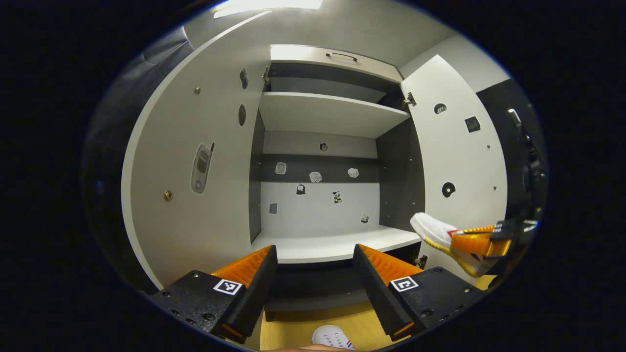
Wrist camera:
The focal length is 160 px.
Q: What is the depth value of the spot at pixel <292, 164>?
A: 59.8 centimetres
Q: What is the depth value of the open cabinet near <318, 161>?
A: 61.3 centimetres
Q: What is the depth value of the spot at pixel <275, 69>?
A: 39.2 centimetres
Q: What is the depth value of the spot at pixel <210, 86>?
A: 10.0 centimetres
Q: What is the depth value of the spot at pixel <271, 67>?
A: 37.6 centimetres
Q: What is the depth value of the spot at pixel <183, 216>?
A: 8.3 centimetres
